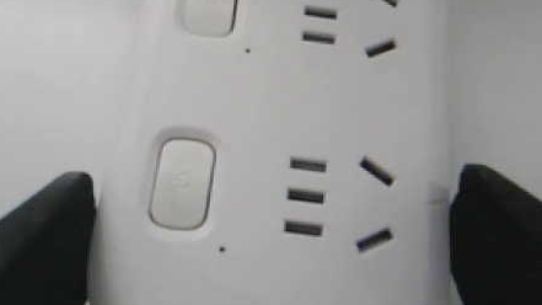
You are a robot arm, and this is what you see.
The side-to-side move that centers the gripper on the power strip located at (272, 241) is 1 mm left.
